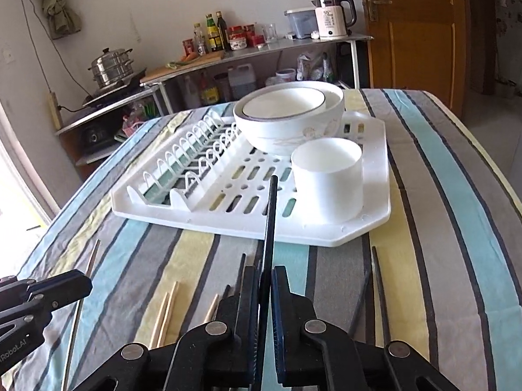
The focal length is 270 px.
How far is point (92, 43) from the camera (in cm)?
132.2
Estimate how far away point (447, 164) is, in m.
0.303
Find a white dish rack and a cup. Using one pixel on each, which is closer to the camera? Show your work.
White dish rack: at (206, 181), depth ~ 35.0 cm
Cup: at (327, 196), depth ~ 23.6 cm
Comparison: 23.6 < 35.0
Closer to the camera: cup
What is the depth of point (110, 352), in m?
0.201
